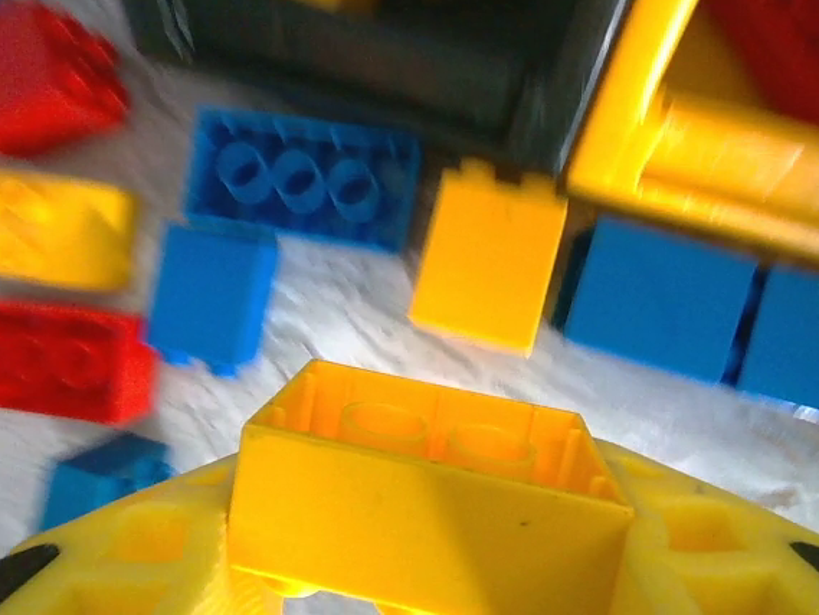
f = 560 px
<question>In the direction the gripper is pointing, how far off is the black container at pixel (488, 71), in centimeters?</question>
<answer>About 6.5 centimeters</answer>
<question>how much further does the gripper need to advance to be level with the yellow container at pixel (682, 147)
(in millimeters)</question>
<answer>About 53 millimeters</answer>
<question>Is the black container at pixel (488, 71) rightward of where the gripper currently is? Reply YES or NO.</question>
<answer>YES</answer>
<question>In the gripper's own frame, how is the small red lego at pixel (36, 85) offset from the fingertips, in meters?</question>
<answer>Left 0.107 meters, then up 0.052 meters, then forward 0.094 meters</answer>
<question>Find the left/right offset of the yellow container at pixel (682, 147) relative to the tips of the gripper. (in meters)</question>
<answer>Right 0.058 meters</answer>
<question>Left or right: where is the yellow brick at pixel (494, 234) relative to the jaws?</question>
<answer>Right</answer>
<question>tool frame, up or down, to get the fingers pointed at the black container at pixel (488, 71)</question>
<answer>Up</answer>
